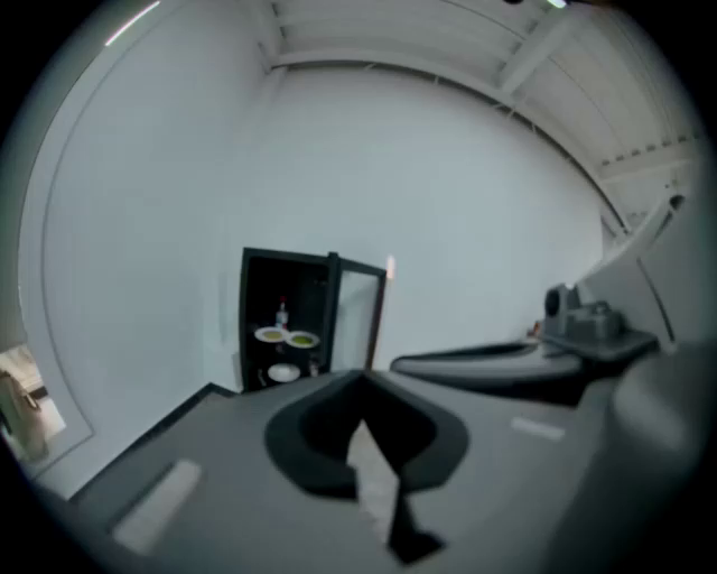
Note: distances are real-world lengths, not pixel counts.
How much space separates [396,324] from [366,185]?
83.8cm

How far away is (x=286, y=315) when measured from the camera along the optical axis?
2.875 feet

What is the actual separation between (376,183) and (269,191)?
0.659 metres

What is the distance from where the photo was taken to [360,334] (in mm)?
896

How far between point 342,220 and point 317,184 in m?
0.274

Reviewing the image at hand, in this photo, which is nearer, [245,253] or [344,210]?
[245,253]

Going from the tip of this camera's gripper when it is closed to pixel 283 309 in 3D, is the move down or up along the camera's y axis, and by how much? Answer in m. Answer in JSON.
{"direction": "down", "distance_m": 0.069}

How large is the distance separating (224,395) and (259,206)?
4.383 feet

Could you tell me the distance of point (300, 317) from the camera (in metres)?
0.921

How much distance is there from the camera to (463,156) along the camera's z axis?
0.874 metres

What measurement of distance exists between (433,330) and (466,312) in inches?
10.15

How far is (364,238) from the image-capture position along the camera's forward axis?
929mm

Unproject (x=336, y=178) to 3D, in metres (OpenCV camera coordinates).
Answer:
(-0.133, -0.643, 0.893)

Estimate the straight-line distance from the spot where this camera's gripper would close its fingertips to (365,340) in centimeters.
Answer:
82.4

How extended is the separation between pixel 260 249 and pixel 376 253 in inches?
23.48

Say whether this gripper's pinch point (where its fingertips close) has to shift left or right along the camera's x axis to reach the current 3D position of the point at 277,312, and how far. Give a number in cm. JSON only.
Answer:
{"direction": "left", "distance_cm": 45.7}

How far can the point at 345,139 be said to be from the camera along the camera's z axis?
86.6cm

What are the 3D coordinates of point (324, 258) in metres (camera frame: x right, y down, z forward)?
(-0.126, -0.105, 0.598)

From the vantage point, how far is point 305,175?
88.6 centimetres

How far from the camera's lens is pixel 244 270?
58.1 centimetres

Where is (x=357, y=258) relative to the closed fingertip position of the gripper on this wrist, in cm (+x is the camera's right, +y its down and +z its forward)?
(-1.5, -21.7, 83.0)

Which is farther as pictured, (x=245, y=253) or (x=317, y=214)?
(x=317, y=214)

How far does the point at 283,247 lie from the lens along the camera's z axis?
0.926 metres

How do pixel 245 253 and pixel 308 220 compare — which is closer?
pixel 245 253

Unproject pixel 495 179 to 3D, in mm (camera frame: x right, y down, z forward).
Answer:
(976, -770, 888)
